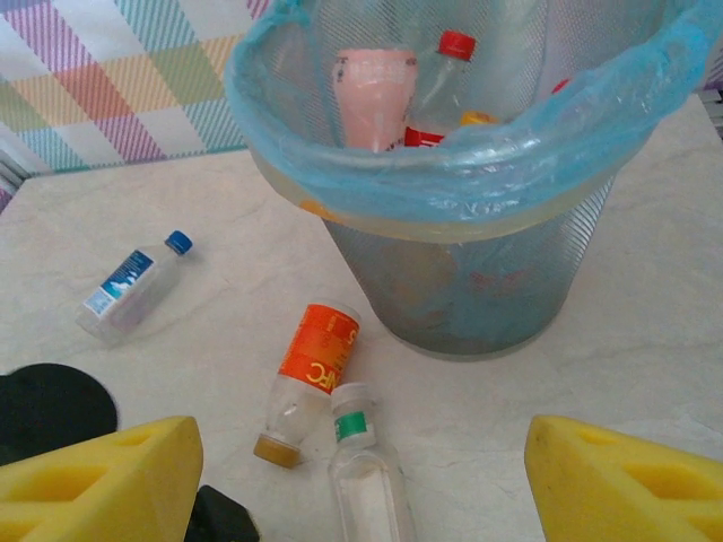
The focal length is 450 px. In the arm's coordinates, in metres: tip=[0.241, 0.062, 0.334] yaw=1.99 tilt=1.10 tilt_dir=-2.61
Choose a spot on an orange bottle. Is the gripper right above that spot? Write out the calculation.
Orange bottle: at (311, 367)
Spot straight below the gripper: below the image
Offset right in the image ≈ -0.107 m
Offset up in the image ≈ 0.145 m
Image right, in the arm's axes = (cos(yaw), sin(yaw)) = (cos(1.99), sin(1.99)) = (-0.407, 0.913)
Image up, in the arm's axes = (-sin(yaw), cos(yaw)) = (-0.913, -0.407)
Move = offset right × image right + offset up × image up = -0.107 × (-0.407, 0.913) + 0.145 × (-0.913, -0.407) = (-0.089, -0.157) m
Target = tip + move = (0.241, 0.062) + (-0.089, -0.157) = (0.152, -0.095) m
Distance to move = √((-0.089)² + (-0.157)²) = 0.180 m
Lined up (within 0.02 m)? 0.180 ≥ 0.02, so no
